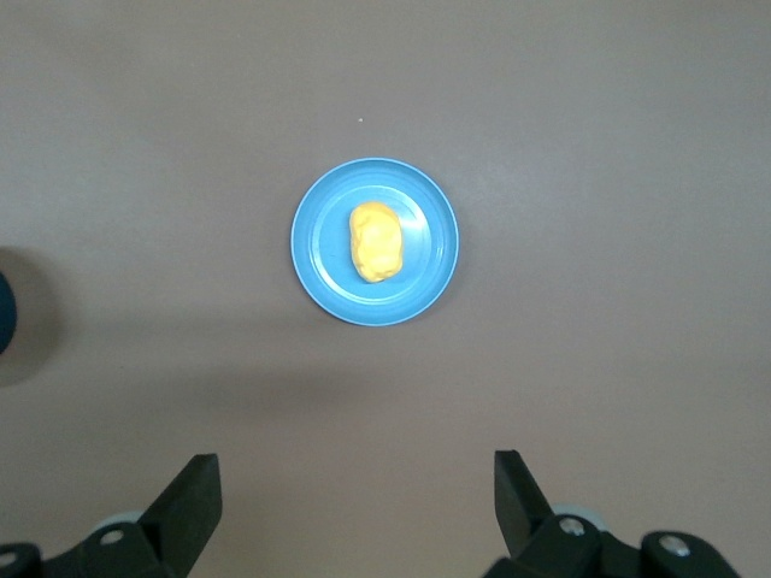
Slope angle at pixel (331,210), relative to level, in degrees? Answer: 9
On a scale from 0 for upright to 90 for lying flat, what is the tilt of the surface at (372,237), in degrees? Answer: 85
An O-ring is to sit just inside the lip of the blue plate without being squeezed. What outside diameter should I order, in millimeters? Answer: 182
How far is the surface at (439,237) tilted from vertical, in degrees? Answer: 76
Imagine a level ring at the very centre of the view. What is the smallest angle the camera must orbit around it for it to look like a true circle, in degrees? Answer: 5
